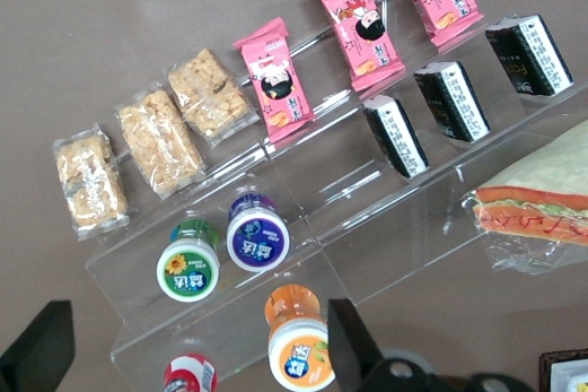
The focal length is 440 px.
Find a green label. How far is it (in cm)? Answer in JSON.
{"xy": [190, 268], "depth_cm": 38.3}
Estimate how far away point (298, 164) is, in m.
0.54
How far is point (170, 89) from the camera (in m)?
0.52
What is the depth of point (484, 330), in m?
0.57
